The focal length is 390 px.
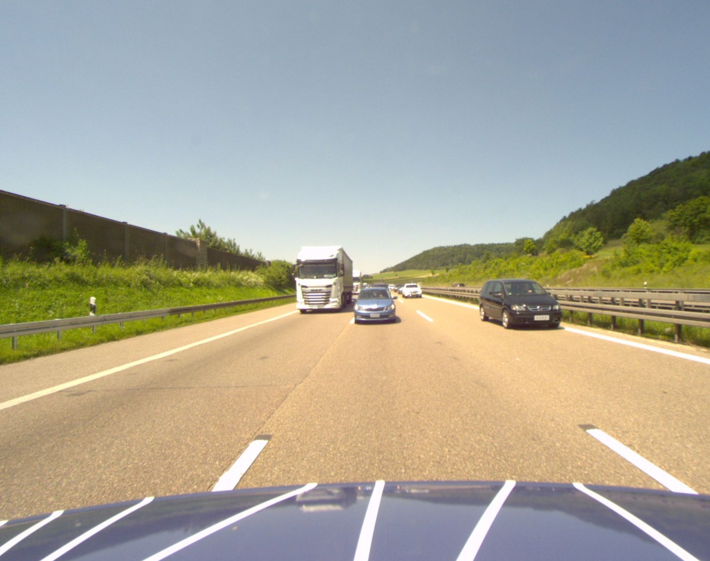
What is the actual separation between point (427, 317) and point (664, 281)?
3495 cm

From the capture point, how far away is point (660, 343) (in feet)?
31.1

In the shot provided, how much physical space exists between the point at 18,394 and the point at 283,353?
494cm

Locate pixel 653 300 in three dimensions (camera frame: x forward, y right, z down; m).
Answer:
(9.61, 7.87, 0.53)

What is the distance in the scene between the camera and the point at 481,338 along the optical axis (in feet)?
35.8

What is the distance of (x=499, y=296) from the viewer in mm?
13242

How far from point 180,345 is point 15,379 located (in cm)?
410

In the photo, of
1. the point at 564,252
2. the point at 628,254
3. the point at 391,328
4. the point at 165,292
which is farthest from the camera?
the point at 564,252

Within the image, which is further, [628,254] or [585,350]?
[628,254]

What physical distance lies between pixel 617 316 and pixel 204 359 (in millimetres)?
11444

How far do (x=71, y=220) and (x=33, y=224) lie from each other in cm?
230

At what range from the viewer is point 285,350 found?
1040 cm

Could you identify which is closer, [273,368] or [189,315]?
[273,368]

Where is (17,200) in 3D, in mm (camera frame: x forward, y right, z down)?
(17749, -14414, -3397)

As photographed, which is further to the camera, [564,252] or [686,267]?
[564,252]

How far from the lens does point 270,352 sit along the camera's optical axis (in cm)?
1003

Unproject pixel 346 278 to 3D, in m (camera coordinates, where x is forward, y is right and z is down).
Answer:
(27.12, -0.46, -0.11)

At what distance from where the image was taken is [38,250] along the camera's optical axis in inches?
735

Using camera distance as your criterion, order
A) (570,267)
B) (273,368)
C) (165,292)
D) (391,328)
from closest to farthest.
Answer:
(273,368) < (391,328) < (165,292) < (570,267)

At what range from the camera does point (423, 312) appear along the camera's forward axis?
21125 millimetres

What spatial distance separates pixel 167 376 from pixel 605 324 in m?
12.9

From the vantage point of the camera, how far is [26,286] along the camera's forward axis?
1557 cm

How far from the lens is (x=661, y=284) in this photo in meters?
37.8
